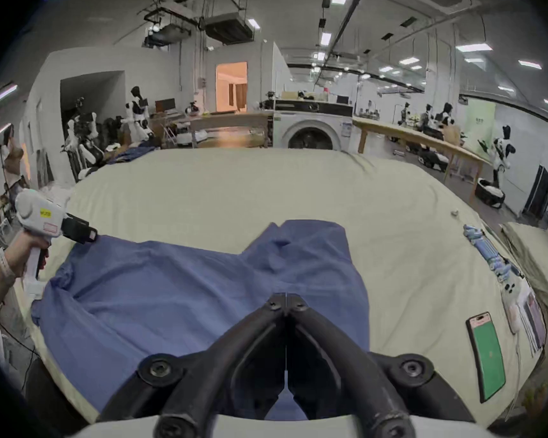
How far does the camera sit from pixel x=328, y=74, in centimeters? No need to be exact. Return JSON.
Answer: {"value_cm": 575}
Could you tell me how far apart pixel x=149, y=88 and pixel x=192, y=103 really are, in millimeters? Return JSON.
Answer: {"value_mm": 2290}
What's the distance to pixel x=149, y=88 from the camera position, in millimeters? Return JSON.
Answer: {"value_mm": 3491}
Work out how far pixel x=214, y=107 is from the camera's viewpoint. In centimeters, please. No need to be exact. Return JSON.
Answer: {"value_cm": 548}
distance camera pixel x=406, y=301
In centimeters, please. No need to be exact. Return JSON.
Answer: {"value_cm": 21}
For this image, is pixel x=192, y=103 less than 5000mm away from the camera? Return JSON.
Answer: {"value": true}
